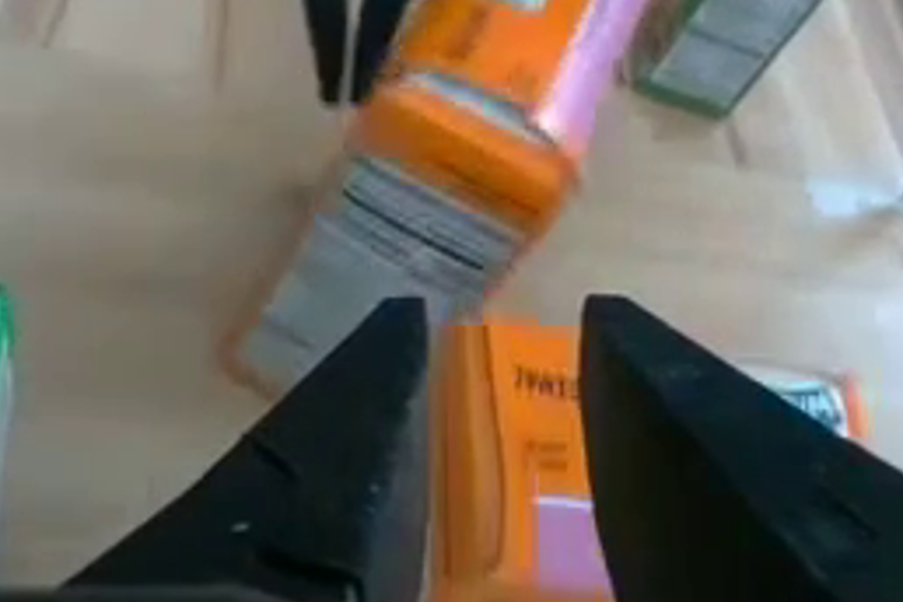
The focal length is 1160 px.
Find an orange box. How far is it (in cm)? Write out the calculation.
Position in the image: (446, 190)
Opposite edges: (358, 118), (548, 223)
Span in the image = sqrt((548 - 358)**2 + (223 - 118)**2) = 217 px
Actual span ~ 4.0 cm
Distance = focal length * actual span / span in the image = 1160 * 4.0 / 217 = 21.4 cm
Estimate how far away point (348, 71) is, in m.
0.256
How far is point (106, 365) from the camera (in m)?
0.287
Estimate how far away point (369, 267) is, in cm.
23.9
